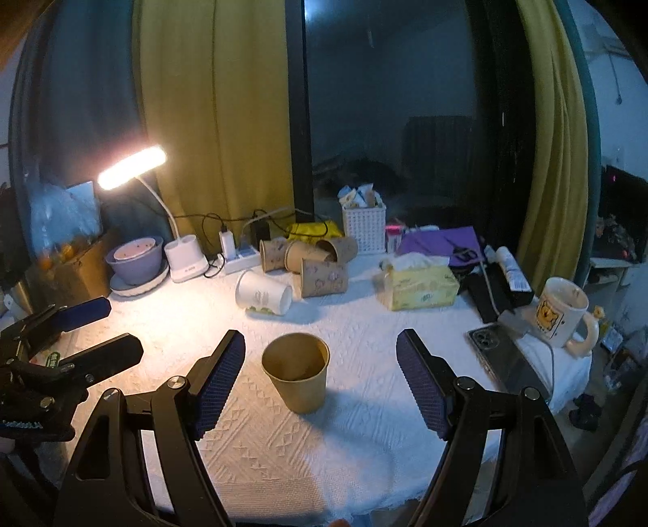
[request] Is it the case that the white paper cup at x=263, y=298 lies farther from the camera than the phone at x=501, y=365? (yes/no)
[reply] Yes
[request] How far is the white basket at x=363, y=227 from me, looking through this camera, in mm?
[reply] 567
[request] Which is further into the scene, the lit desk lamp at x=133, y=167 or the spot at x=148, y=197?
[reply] spot at x=148, y=197
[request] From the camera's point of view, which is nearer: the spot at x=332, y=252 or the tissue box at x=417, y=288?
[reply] tissue box at x=417, y=288
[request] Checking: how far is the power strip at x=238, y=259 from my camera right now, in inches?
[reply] 22.2
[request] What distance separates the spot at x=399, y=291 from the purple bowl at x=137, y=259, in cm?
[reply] 53.9
